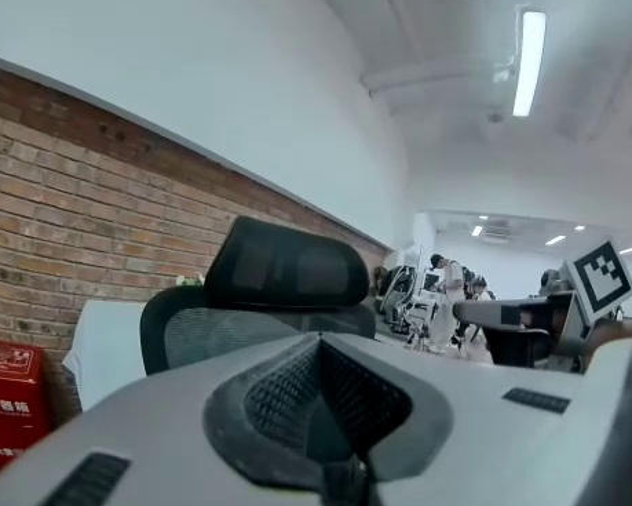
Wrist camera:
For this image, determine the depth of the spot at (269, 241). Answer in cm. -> I'd estimate 37.6 cm.
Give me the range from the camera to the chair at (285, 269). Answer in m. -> It's 0.392 m away.
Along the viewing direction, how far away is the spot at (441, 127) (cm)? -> Estimated at 223.0 cm.
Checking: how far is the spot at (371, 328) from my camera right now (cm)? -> It's about 52.2 cm away.
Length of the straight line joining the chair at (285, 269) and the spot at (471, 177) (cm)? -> Straight line: 320.2 cm.
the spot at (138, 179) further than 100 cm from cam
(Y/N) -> N.
